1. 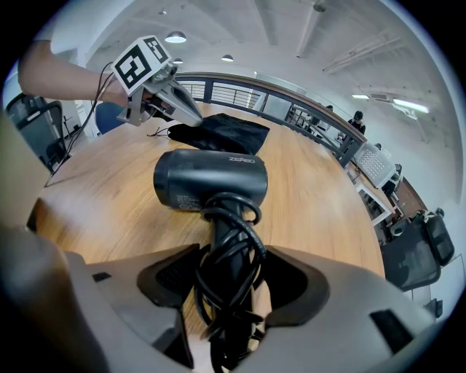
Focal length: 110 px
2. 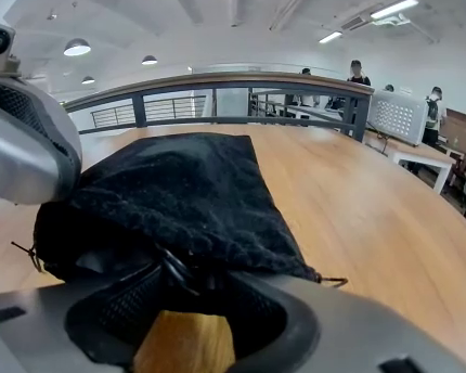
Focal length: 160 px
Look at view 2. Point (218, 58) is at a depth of 463.3 centimeters.
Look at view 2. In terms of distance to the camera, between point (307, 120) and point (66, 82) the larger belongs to point (66, 82).
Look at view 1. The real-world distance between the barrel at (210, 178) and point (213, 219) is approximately 3.8 centimeters.
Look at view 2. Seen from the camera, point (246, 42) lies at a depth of 425.0 centimeters.
